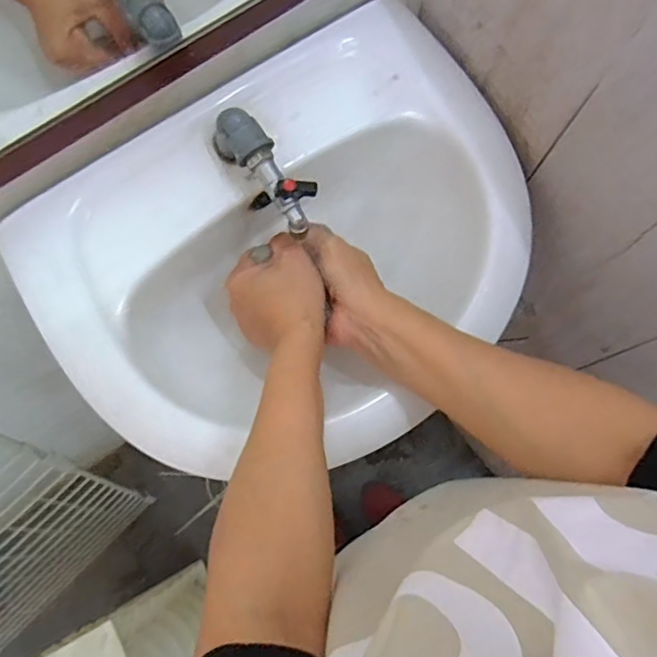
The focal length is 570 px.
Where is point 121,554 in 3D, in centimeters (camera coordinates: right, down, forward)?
(-47.0, 51.5, 130.5)

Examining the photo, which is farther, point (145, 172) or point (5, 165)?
point (145, 172)

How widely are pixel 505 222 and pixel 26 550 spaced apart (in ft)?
2.837

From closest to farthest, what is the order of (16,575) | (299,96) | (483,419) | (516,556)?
(516,556)
(483,419)
(299,96)
(16,575)

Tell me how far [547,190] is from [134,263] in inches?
15.03

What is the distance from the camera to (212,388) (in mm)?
496

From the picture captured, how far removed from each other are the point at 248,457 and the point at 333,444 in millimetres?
122

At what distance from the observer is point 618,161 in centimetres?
45.0

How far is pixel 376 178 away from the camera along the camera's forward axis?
0.538 m

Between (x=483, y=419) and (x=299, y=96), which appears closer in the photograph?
(x=483, y=419)

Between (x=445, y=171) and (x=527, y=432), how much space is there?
0.262m

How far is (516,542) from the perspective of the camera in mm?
268

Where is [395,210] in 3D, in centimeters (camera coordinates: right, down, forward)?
(6.3, -11.2, 54.3)

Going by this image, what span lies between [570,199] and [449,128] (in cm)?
12.7

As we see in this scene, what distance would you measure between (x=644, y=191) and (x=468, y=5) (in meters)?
0.222

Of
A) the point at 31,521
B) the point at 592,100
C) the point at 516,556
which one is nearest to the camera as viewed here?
the point at 516,556

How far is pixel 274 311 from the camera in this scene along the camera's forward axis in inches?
18.02

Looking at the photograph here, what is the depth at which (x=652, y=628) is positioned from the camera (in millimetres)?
174

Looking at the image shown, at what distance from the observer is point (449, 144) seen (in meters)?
0.520

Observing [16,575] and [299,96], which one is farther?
[16,575]

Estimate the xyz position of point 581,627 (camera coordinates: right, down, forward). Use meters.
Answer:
(0.081, 0.096, 0.183)

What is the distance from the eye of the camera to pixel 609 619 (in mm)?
182

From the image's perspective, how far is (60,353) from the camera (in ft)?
1.516
